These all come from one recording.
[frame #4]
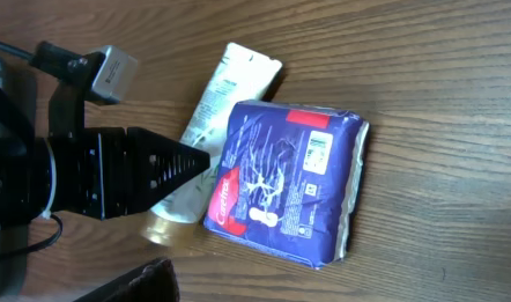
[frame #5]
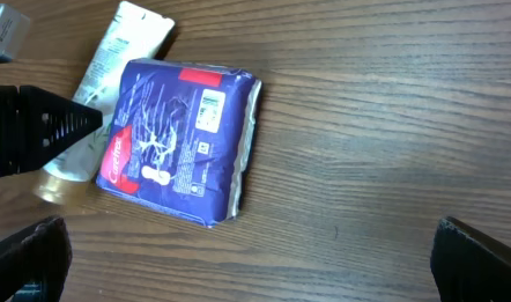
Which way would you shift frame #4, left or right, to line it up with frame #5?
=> left
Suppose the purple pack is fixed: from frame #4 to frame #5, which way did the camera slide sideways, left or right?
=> right
